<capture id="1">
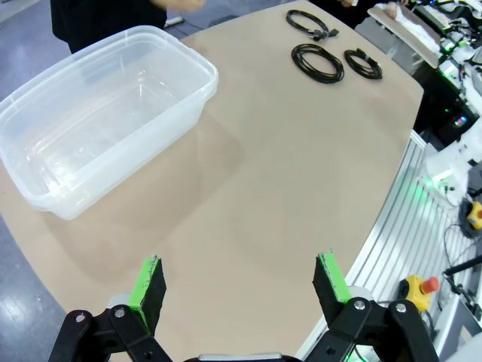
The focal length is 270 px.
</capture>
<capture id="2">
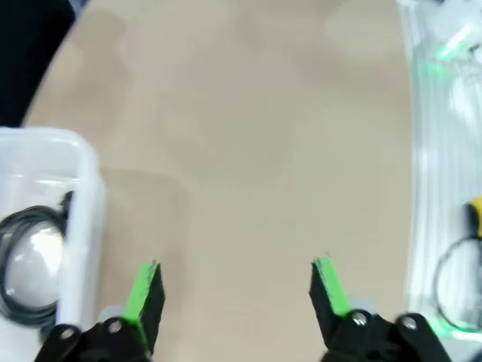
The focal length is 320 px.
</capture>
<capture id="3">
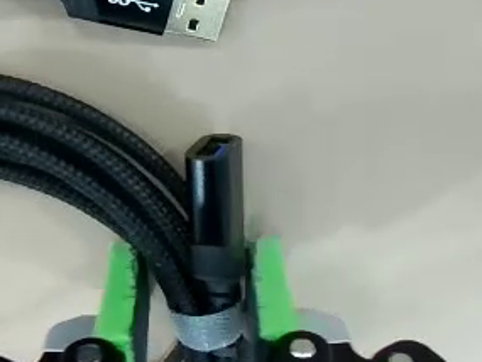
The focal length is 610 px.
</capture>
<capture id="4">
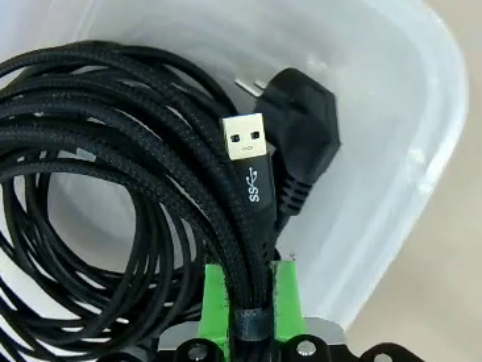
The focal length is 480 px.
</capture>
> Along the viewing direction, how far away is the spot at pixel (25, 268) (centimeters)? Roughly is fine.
26 cm
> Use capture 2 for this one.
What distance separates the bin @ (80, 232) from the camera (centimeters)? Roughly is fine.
28 cm
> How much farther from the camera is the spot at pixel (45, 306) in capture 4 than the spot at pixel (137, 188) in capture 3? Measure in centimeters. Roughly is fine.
16 cm
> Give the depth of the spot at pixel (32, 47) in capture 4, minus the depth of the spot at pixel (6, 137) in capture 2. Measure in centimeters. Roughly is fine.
-6 cm
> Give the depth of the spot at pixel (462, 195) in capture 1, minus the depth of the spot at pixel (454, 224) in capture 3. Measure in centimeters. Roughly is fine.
59 cm
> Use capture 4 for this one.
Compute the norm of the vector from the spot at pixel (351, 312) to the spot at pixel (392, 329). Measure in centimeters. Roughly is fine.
16 cm
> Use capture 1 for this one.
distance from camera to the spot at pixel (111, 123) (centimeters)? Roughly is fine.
43 cm
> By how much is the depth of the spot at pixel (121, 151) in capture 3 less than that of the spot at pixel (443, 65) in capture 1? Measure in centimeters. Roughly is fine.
135 cm
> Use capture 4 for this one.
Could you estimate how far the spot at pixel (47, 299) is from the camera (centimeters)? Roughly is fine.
30 cm
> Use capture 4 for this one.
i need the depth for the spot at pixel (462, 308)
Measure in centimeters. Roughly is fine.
31 cm
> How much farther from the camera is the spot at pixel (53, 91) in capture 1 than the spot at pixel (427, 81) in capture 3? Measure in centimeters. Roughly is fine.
22 cm
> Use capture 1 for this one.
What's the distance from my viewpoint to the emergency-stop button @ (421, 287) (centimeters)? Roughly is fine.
54 cm
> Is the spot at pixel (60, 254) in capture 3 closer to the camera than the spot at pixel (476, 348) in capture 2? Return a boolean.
True
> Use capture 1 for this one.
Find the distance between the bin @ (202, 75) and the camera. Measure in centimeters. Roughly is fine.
42 cm
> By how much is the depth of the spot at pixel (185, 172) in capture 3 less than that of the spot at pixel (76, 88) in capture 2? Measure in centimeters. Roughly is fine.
30 cm
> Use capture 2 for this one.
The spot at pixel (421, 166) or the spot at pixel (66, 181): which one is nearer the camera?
The spot at pixel (66, 181)
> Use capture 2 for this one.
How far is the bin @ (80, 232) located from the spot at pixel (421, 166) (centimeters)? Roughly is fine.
61 cm
